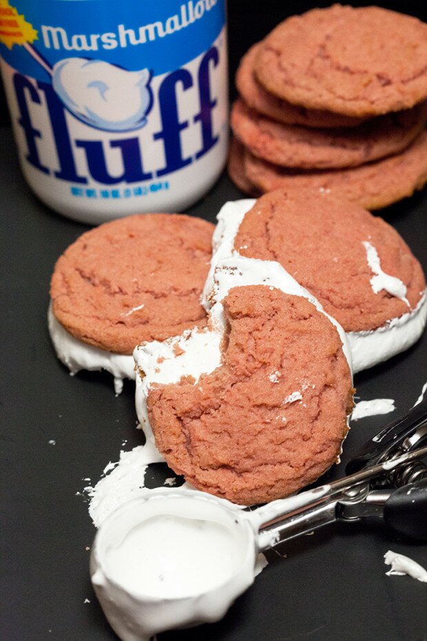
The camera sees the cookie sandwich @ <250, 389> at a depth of 0.37m.
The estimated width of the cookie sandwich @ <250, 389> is 0.07m.
